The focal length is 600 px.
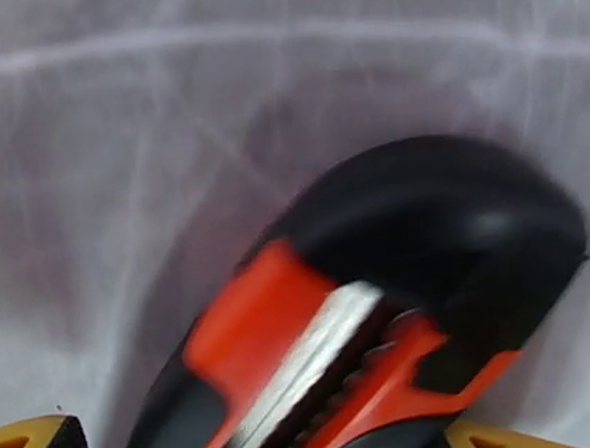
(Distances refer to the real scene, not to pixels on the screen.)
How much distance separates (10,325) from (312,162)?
0.229 ft

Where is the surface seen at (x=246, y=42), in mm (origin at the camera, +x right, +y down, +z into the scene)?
(-6, -24, 75)

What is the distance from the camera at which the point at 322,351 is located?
0.268 feet

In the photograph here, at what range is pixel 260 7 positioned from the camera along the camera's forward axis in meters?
0.073

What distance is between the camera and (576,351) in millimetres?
90

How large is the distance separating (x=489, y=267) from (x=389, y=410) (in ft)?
0.085

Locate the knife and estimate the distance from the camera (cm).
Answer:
(370, 325), 7.9 cm

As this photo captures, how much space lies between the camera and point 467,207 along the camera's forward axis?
0.065 metres

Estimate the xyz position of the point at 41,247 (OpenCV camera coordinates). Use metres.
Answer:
(-0.043, 0.005, 0.096)

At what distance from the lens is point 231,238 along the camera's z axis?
3.50 inches

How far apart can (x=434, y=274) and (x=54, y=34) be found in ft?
0.203

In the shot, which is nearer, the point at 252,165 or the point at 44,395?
the point at 252,165

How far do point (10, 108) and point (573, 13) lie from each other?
8.4cm

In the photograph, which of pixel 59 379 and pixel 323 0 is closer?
pixel 323 0

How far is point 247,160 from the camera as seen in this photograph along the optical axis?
0.083m

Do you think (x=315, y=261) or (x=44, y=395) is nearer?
(x=315, y=261)

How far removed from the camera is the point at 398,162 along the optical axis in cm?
7.0

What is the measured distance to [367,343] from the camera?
81 mm
